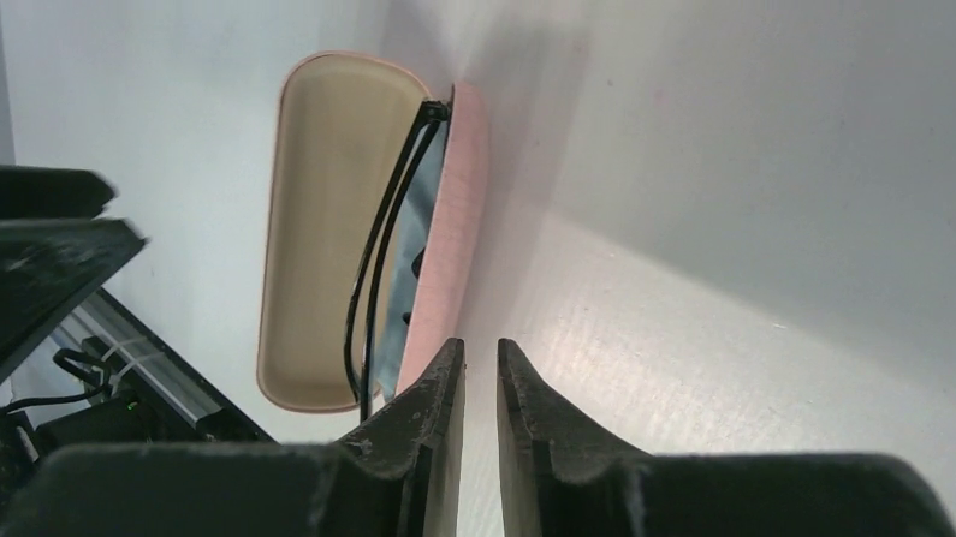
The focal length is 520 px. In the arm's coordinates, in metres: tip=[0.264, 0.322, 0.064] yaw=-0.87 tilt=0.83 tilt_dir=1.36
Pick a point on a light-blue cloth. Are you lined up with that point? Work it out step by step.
Light-blue cloth: pixel (419, 203)
Where the gripper would land, going straight down: (566, 298)
Error right in the picture ~ -0.067 m
Error up in the picture ~ 0.033 m
Picture right, in the arm's axes = (cos(yaw), sin(yaw)) = (cos(-0.87), sin(-0.87)) = (0.645, -0.764)
Picture up, in the arm's axes = (-sin(yaw), cos(yaw)) = (0.764, 0.645)
Move = error right * picture right + error up * picture up = -0.067 * (0.645, -0.764) + 0.033 * (0.764, 0.645) = (-0.018, 0.072) m
Goal = tip + move = (0.264, 0.322) + (-0.018, 0.072) = (0.246, 0.394) m
Distance to move = sqrt((-0.018)**2 + 0.072**2) = 0.074 m
Lined up (within 0.02 m)? 0.074 >= 0.02, so no
